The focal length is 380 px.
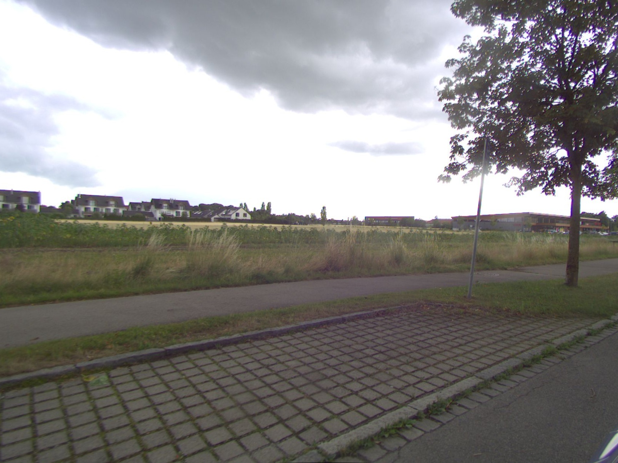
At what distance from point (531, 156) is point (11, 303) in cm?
1032

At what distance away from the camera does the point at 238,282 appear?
8.27 m

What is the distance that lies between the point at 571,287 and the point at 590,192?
3780 millimetres

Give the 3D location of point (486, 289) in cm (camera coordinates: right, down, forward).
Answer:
(368, 115, 780)

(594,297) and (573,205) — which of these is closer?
(594,297)

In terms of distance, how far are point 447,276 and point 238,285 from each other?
5.62m

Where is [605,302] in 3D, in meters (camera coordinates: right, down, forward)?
(5.40, 1.24, 6.73)

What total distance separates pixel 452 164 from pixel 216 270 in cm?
624

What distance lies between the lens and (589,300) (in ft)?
22.3

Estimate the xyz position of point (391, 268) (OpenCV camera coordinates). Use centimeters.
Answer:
(245, 105, 1117)

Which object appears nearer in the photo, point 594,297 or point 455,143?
point 594,297

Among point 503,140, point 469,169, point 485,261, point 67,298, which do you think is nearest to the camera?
point 67,298

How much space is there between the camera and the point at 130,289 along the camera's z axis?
7184mm

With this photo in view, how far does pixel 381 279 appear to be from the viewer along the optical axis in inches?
365

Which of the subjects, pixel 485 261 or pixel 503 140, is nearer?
pixel 503 140

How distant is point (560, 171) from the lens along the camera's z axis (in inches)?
401

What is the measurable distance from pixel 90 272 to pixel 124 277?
1814 millimetres

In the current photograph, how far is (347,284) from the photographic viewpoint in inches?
329

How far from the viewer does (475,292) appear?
7490 mm

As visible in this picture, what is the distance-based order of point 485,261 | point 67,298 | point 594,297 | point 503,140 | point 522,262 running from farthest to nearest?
point 522,262, point 485,261, point 503,140, point 594,297, point 67,298

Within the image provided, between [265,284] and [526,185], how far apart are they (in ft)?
24.6

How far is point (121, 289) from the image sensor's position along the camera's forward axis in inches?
281

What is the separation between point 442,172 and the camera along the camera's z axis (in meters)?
9.57
